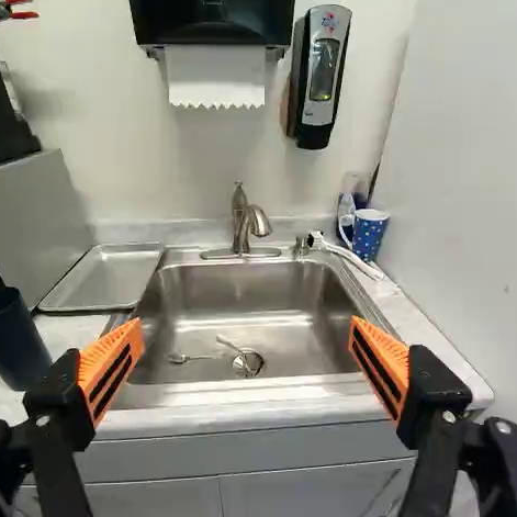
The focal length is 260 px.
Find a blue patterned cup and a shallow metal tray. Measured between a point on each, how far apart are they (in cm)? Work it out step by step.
Blue patterned cup: pixel (371, 221), depth ~ 73.7 cm
Shallow metal tray: pixel (108, 280), depth ~ 73.4 cm
Difference in the image plane ~ 76.0 cm
Depth difference = 73.7 - 73.4 = 0.3 cm
Distance = sqrt(difference in the image plane**2 + depth difference**2) = sqrt(76.0**2 + 0.3**2) = 76.0 cm
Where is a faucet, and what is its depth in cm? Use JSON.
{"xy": [249, 215], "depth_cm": 62.7}
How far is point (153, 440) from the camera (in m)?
0.430
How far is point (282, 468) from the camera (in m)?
0.506
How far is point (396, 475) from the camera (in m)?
0.544
